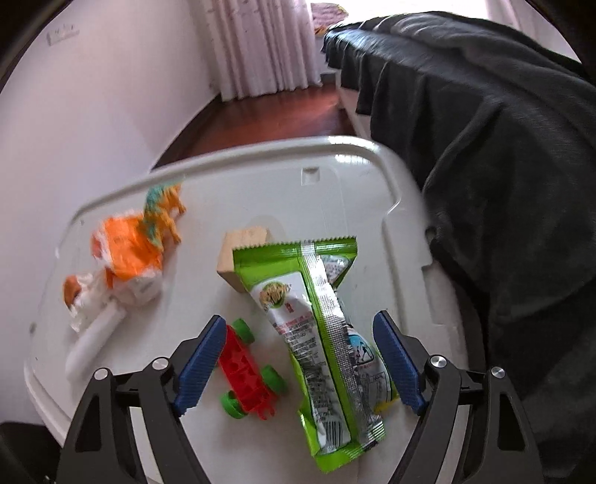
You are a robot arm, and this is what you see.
Q: Measure how much further back point (145, 280) is relative to point (366, 422). Give it in inches. No need to be exact. Tell me briefly.
A: Point (145, 280) is farther by 3 in.
Q: Which one is more in the foreground, point (378, 189) or point (316, 76)? Tell me briefly.
A: Point (378, 189), by the look of it.
Q: Point (177, 240) to point (366, 387), how far? Give it in inches. No need to be exact. Tell me briefly.
A: approx 8 in
